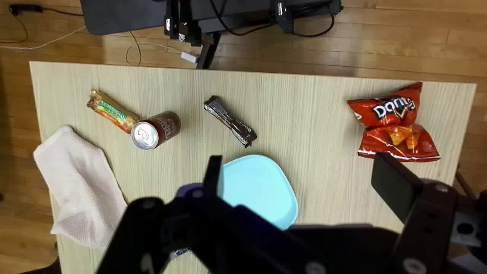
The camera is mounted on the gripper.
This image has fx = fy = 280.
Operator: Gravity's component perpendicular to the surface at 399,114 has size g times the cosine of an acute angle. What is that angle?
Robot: 10 degrees
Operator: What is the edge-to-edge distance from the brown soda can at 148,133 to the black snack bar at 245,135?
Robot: 6.3 cm
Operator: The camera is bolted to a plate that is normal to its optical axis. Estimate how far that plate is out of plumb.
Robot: 72 degrees
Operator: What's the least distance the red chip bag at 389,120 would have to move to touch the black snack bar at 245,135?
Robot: 18.3 cm
